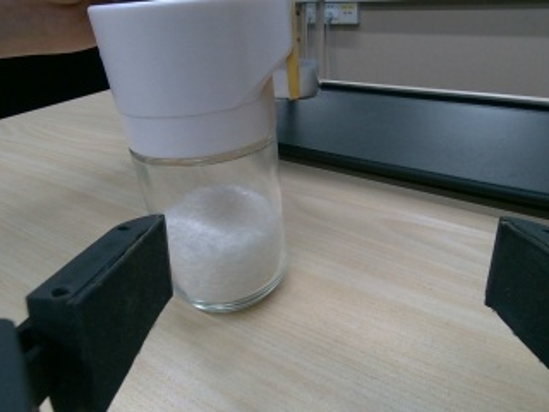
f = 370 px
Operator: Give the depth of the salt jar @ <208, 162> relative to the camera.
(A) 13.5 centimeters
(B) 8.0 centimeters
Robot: (A) 13.5 centimeters
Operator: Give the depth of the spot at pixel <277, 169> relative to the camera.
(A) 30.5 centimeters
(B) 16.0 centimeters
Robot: (B) 16.0 centimeters
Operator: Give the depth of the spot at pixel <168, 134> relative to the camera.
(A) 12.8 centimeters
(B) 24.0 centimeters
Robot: (A) 12.8 centimeters
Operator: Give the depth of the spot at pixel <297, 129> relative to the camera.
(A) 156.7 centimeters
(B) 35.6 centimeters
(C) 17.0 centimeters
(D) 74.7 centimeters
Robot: (B) 35.6 centimeters
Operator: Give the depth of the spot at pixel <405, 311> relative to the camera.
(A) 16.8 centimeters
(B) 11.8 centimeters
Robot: (A) 16.8 centimeters
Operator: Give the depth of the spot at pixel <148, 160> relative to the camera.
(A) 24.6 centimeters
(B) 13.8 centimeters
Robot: (B) 13.8 centimeters
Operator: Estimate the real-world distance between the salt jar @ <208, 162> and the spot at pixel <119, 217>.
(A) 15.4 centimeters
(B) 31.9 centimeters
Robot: (A) 15.4 centimeters
